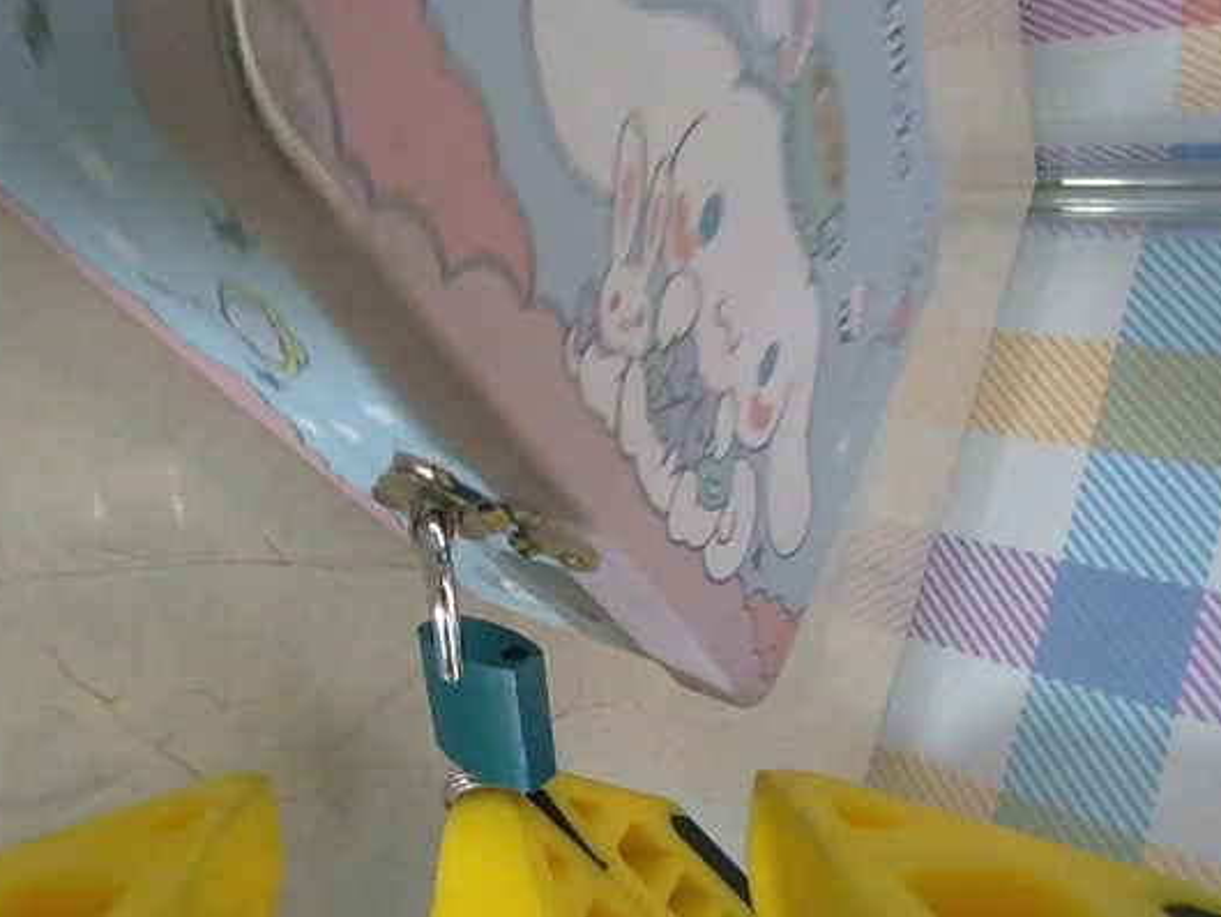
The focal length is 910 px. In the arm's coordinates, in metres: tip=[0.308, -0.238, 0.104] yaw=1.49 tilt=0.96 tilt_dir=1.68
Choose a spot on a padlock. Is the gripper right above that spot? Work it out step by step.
Padlock: pixel (489, 708)
Spot straight below the gripper: (60, 609)
Error right in the picture ≈ 0.042 m
Error up in the picture ≈ -0.020 m
Picture right, in the arm's axes = (cos(yaw), sin(yaw)) = (cos(1.49), sin(1.49)) = (0.081, 0.997)
Picture up, in the arm's axes = (-sin(yaw), cos(yaw)) = (-0.997, 0.081)
Move = error right * picture right + error up * picture up = 0.042 * (0.081, 0.997) + (-0.020) * (-0.997, 0.081) = (0.023, 0.040) m
Goal = tip + move = (0.308, -0.238) + (0.023, 0.040) = (0.331, -0.198) m
Length of the move = sqrt(0.023^2 + 0.040^2) = 0.046 m
Lined up (within 0.02 m)? 0.046 >= 0.02, so no
